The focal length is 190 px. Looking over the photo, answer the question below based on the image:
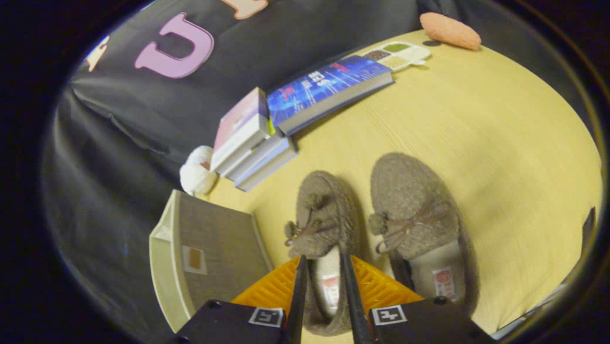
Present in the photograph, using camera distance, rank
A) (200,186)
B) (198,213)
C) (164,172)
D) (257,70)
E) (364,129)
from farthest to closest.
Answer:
(164,172), (257,70), (200,186), (364,129), (198,213)

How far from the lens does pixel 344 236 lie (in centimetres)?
17.2

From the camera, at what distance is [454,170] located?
187 mm

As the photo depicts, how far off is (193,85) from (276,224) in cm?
66.8

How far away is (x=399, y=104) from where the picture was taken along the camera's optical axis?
28.4 centimetres

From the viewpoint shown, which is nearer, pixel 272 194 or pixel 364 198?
pixel 364 198

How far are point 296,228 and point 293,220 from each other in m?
0.09

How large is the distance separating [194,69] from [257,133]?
516 millimetres

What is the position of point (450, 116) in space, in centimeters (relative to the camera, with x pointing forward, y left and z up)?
(21.6, -21.3, 10.2)

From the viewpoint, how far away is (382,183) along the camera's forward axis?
18.5 cm

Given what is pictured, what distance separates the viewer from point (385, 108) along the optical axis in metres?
0.30

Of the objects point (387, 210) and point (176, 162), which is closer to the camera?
point (387, 210)

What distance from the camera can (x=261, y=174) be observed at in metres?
0.40

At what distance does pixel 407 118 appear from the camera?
0.861ft

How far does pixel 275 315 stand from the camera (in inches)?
2.27

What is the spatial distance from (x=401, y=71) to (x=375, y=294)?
17.26 inches

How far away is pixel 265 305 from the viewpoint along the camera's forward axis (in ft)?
0.24

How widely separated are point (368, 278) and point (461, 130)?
0.25 metres

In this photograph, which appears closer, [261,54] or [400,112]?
[400,112]

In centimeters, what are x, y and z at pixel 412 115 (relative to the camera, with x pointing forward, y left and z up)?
(25.9, -16.6, 10.6)

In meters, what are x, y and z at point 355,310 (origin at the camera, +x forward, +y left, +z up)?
(0.065, -0.021, -0.074)

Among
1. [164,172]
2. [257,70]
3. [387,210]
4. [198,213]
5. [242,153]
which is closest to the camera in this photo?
[387,210]

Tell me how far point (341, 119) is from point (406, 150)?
0.498ft
